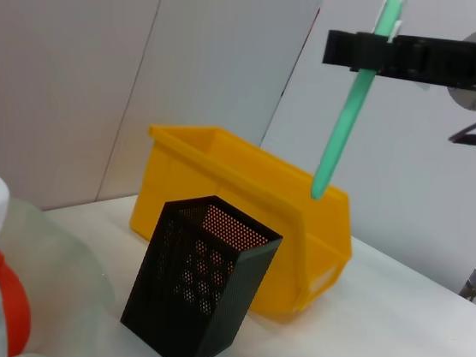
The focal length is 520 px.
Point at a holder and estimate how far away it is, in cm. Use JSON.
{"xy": [198, 277], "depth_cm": 37.3}
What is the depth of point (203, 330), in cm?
37.6
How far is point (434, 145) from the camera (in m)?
0.81
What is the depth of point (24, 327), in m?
0.33
